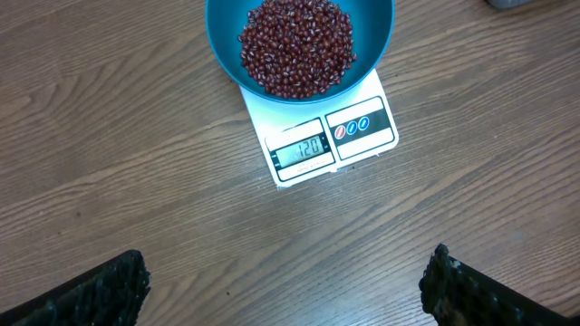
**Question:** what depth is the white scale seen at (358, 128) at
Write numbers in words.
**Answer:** thirty-four centimetres

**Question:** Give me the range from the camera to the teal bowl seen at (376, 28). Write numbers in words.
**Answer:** twenty-nine centimetres

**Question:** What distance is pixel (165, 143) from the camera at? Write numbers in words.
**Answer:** thirty-six centimetres

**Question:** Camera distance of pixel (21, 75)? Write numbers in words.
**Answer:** thirty-seven centimetres

